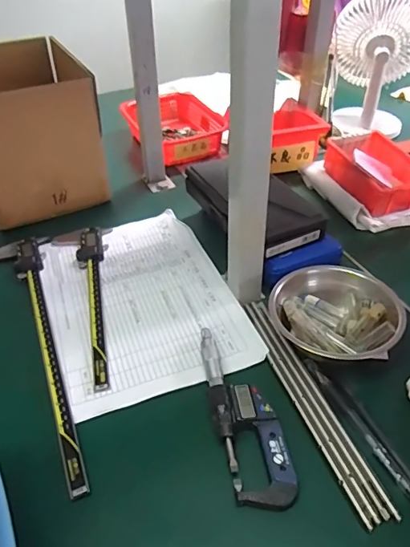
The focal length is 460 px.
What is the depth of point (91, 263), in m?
0.55
